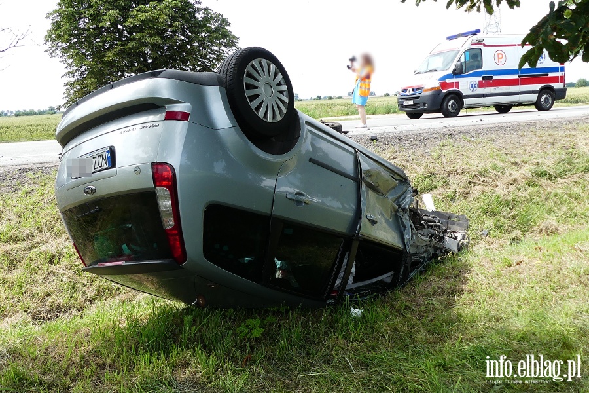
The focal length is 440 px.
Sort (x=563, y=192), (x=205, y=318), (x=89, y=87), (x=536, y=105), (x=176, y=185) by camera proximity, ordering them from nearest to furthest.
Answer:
1. (x=176, y=185)
2. (x=205, y=318)
3. (x=563, y=192)
4. (x=536, y=105)
5. (x=89, y=87)

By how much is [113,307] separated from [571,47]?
425cm

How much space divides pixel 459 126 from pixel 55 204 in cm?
826

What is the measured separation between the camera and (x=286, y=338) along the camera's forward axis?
10.6ft

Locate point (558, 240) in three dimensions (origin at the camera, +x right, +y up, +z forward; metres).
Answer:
(2.97, -0.50, 4.98)

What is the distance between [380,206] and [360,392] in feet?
5.20

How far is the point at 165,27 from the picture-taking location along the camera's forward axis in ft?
88.1

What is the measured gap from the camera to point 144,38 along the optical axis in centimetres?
2614

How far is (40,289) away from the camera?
4543 mm

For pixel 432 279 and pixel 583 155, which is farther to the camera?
pixel 583 155

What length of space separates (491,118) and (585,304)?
10427mm

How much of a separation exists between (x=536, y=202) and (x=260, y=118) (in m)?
5.68

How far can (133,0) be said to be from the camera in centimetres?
2823

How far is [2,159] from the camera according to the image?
26.7 ft

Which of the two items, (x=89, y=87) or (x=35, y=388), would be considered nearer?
(x=35, y=388)

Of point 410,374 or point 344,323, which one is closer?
point 410,374

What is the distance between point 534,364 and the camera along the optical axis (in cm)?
271

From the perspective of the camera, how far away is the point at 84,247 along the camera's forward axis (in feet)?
9.45

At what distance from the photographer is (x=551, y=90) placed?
660 inches

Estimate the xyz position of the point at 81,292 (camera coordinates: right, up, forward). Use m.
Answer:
(-2.22, -1.00, 4.61)

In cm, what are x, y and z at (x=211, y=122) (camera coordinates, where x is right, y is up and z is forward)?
(-46, 41, 244)

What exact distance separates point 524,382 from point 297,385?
1341 millimetres

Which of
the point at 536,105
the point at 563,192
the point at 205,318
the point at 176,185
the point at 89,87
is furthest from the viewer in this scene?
the point at 89,87
